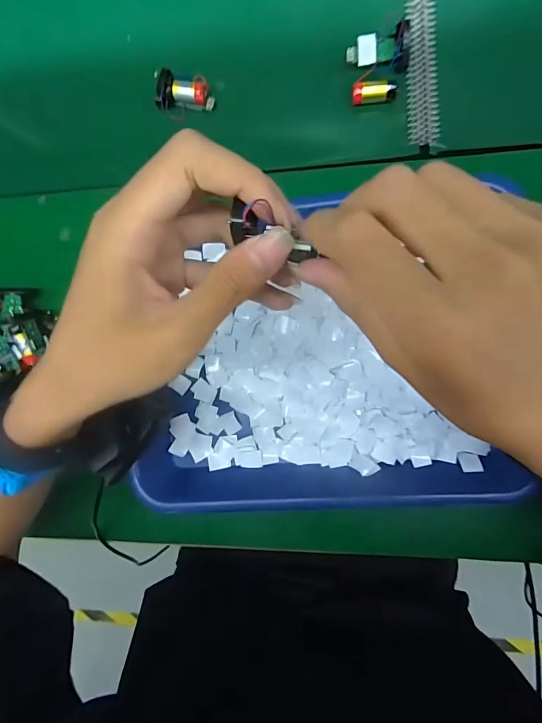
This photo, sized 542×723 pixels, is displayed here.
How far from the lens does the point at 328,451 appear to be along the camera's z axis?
0.330 meters

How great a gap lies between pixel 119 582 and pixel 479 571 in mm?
656

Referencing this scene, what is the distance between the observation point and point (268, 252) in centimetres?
15.5

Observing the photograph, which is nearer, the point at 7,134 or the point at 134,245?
the point at 134,245

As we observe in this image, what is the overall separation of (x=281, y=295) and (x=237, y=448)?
18.9 centimetres

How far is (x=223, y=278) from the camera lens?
0.520ft

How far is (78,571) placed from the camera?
73.5 cm

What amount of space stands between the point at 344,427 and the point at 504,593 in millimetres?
389

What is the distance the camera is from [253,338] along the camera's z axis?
1.117 feet

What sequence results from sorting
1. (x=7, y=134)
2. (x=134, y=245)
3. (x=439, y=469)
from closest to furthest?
(x=134, y=245), (x=439, y=469), (x=7, y=134)

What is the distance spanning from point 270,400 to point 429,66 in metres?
0.324

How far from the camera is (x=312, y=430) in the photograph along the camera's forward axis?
1.098ft

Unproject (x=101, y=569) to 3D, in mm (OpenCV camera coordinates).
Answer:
(-335, 410, 760)

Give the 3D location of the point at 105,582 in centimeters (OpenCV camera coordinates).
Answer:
(-32.6, 43.5, 75.8)

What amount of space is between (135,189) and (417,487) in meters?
0.308

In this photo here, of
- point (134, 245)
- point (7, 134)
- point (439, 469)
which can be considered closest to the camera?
point (134, 245)

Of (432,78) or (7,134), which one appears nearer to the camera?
(432,78)

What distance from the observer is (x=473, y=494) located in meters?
0.308

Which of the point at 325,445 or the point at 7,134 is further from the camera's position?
the point at 7,134

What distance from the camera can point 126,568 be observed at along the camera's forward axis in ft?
2.575

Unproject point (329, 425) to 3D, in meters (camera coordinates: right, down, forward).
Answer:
(0.050, 0.054, 0.329)

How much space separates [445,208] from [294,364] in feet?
0.719

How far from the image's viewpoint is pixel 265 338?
0.337m
